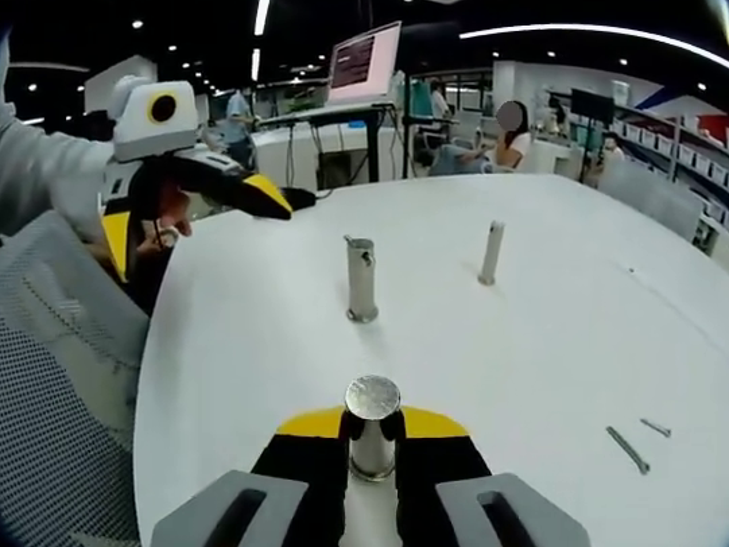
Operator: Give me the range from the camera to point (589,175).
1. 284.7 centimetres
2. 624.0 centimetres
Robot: 1
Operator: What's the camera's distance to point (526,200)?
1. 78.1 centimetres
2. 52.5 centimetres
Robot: 2
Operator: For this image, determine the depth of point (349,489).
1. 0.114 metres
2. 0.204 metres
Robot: 1
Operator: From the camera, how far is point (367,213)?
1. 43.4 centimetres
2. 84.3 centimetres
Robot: 1
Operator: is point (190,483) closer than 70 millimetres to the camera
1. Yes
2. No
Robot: 2
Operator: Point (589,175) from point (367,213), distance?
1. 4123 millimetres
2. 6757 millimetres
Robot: 1
